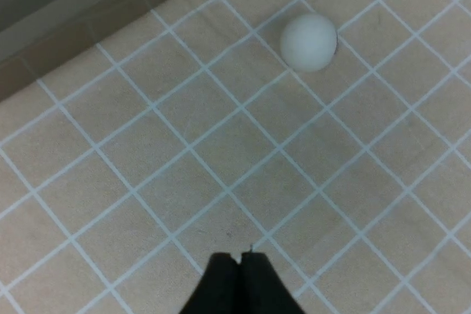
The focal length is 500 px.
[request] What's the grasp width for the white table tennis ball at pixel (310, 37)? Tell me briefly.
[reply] About 38 millimeters.
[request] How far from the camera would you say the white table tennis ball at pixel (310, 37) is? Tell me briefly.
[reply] 334 millimeters or so.
